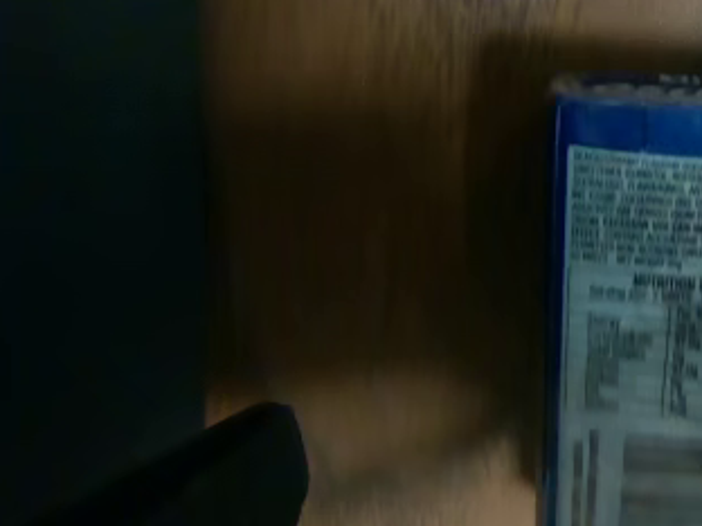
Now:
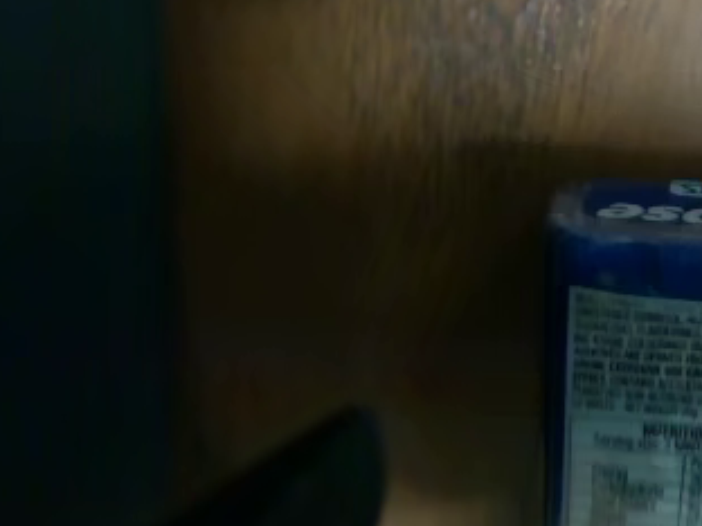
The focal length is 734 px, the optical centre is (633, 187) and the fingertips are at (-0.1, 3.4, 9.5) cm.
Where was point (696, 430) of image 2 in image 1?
[681, 281]
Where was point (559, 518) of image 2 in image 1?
[558, 365]
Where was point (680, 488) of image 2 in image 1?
[667, 336]
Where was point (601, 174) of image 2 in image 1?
[598, 67]
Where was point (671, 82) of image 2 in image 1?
out of view
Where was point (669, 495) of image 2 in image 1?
[657, 343]
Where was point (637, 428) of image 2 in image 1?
[628, 279]
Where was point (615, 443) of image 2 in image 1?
[608, 294]
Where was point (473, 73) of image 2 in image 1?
out of view
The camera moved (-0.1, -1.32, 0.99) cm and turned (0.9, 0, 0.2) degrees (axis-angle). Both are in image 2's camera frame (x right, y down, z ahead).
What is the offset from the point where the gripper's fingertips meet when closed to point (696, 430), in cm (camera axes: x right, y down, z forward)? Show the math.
Match in image 1: (681, 281)
Lens distortion: small
With the camera's turn undone = (681, 281) rotated by (-0.9, 0, -0.2) degrees = (681, 293)
Shift in y = 293 - 430 = -137 px
Pixels from centre = 293 - 187 = 106 px
Depth = (focal length * move down - pixels from centre * move ahead) / shift = (734 * (-1.32) - 106 * 0.99) / (-137) = (-968.88 - 104.94) / (-137) = -1073.82 / (-137) = 7.8 cm
Right of the camera = (x - centre x) * depth / focal length = (696 - 633) * 7.8 / 734 = 0.7 cm
Down from the camera = (y - centre y) * depth / focal length = (430 - 187) * 7.8 / 734 = 2.6 cm
Offset = (right, down, depth) - fingertips = (0.7, 2.6, 7.8) - (-0.1, 3.4, 9.5) = (0.8, -0.8, -1.7) cm
Between the fingers? maybe
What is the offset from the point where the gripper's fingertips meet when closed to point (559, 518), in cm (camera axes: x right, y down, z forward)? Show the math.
Match in image 1: (558, 365)
Lens distortion: small
With the camera's turn undone = (558, 365) rotated by (-0.9, 0, -0.2) degrees = (558, 378)
Shift in y = 378 - 518 = -140 px
Pixels from centre = 378 - 187 = 191 px
Depth = (focal length * move down - pixels from centre * move ahead) / shift = (734 * (-1.32) - 191 * 0.99) / (-140) = (-968.88 - 189.09) / (-140) = -1157.97 / (-140) = 8.3 cm
Right of the camera = (x - centre x) * depth / focal length = (559 - 633) * 8.3 / 734 = -0.8 cm
Down from the camera = (y - centre y) * depth / focal length = (518 - 187) * 8.3 / 734 = 3.7 cm
Offset = (right, down, depth) - fingertips = (-0.8, 3.7, 8.3) - (-0.1, 3.4, 9.5) = (-0.7, 0.3, -1.2) cm
Between the fingers? yes
